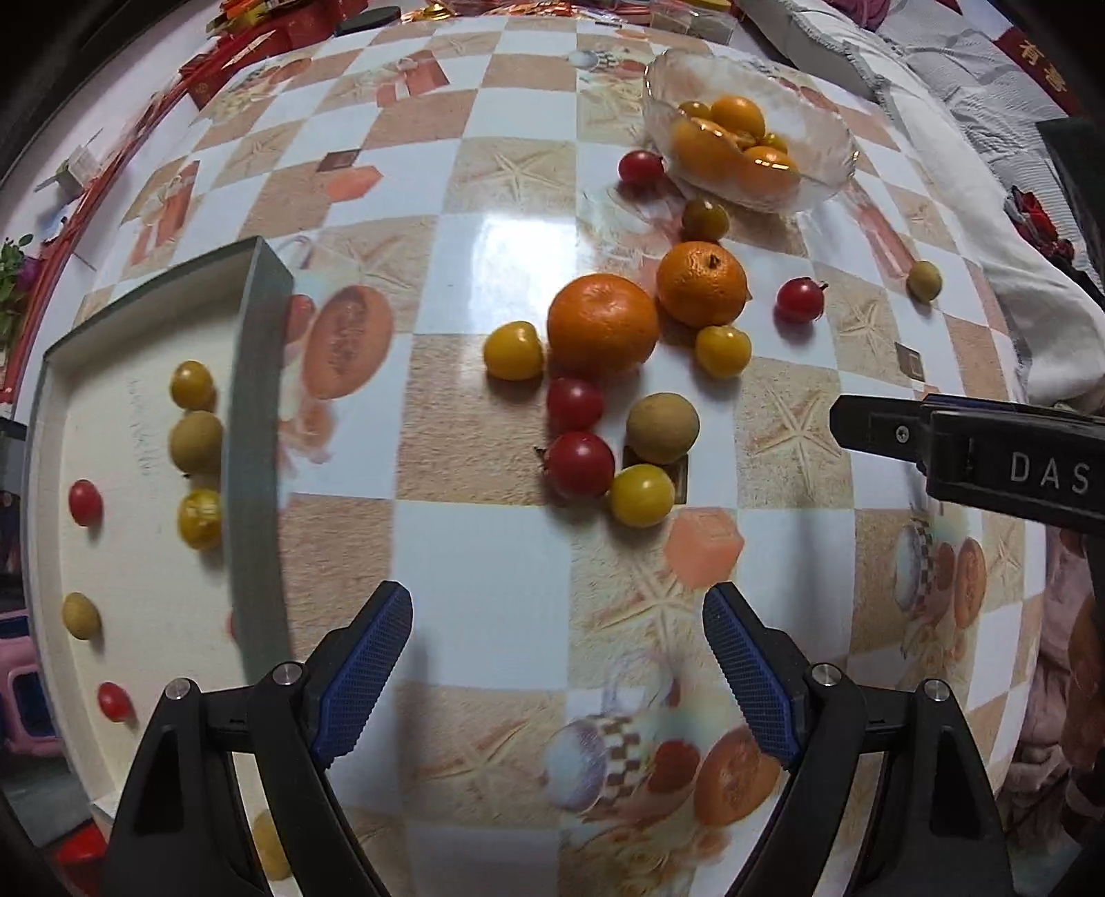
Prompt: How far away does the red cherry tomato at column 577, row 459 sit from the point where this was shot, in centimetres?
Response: 13.3 centimetres.

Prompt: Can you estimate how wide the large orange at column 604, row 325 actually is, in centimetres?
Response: 3.7 centimetres.

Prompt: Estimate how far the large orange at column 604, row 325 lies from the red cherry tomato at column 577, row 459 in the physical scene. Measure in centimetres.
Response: 4.4 centimetres.

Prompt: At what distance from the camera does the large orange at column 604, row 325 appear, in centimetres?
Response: 12.9 centimetres.

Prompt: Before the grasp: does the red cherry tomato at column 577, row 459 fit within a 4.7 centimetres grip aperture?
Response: Yes.

